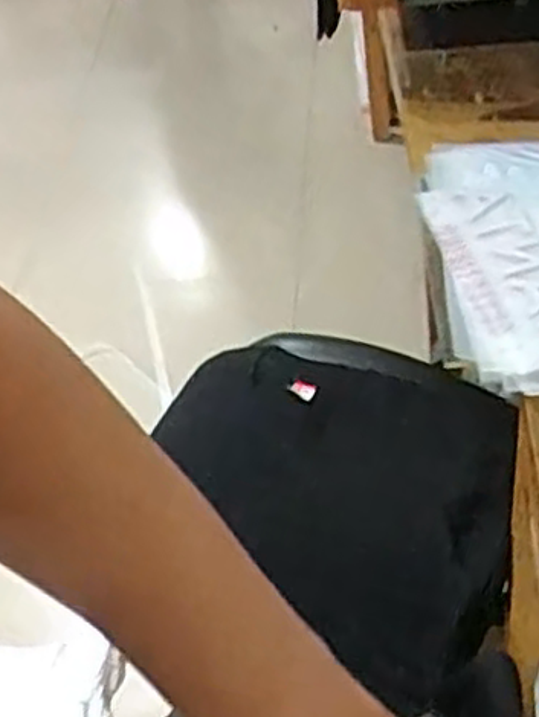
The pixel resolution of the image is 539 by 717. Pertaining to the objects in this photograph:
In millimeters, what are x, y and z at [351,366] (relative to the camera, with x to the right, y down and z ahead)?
(110, 13, 1225)

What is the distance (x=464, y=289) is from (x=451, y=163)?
18.3 centimetres

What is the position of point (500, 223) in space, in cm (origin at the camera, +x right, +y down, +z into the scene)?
(19.8, -11.5, 80.0)

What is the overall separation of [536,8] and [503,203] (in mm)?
262

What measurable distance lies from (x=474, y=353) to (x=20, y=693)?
3.286 ft

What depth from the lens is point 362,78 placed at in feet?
7.694

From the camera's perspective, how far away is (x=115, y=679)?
4.667ft

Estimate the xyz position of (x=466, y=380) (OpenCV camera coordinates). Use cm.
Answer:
(24.4, 2.8, 113.9)

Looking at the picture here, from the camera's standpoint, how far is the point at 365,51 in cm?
234.3

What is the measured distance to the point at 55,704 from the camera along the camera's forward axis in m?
1.391

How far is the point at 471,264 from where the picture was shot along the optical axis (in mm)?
768

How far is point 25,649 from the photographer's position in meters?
1.454

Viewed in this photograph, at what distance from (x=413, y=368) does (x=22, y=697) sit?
0.757 m

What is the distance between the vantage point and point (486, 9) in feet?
3.177

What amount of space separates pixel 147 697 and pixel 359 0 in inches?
39.06

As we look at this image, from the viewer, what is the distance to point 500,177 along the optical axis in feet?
2.829

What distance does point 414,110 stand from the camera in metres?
0.941
